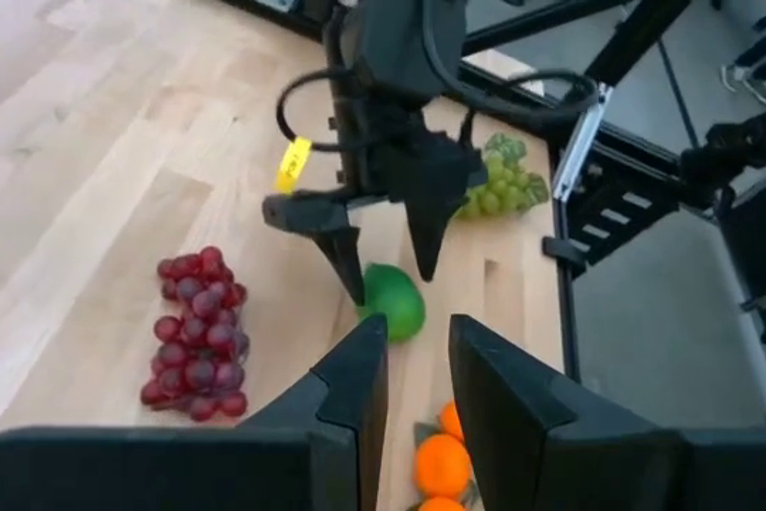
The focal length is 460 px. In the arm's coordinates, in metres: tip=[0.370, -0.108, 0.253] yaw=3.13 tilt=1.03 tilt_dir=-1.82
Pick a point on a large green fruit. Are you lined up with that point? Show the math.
Large green fruit: pixel (392, 293)
Where the gripper would land, going straight down: (251, 504)
Gap right in the picture ~ 0.082 m
Gap up in the picture ~ 0.152 m
Picture right, in the arm's axes = (cos(yaw), sin(yaw)) = (cos(3.13), sin(3.13)) = (-1.000, 0.012)
Picture up, in the arm's axes = (-sin(yaw), cos(yaw)) = (-0.012, -1.000)
Move = gap right * picture right + gap up * picture up = 0.082 * (-1.000, 0.012) + 0.152 * (-0.012, -1.000) = (-0.084, -0.151) m
New position = tip + move = (0.370, -0.108) + (-0.084, -0.151) = (0.286, -0.259) m
Length of the move = sqrt((-0.084)**2 + (-0.151)**2) = 0.173 m
Lined up (within 0.02 m)? 0.173 >= 0.02, so no
